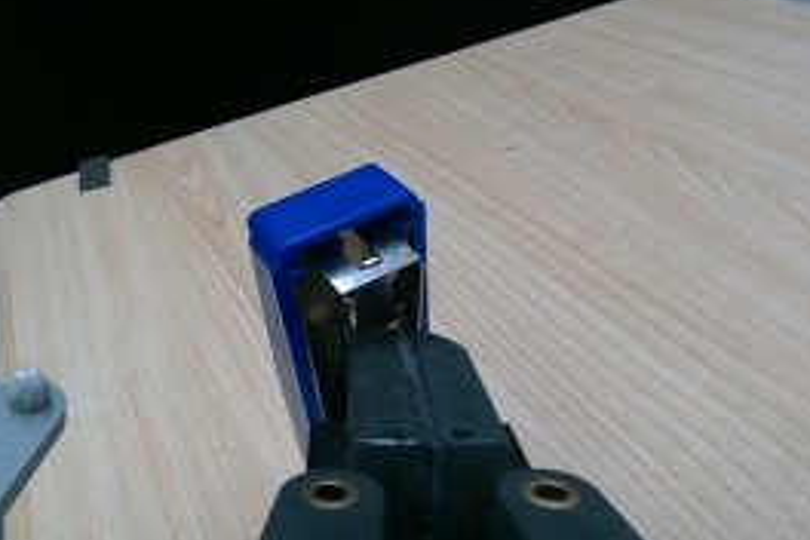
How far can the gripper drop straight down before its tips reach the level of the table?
The drop is 102 mm.
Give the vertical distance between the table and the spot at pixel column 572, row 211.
It's 0 mm up.
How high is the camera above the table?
It's 181 mm up.
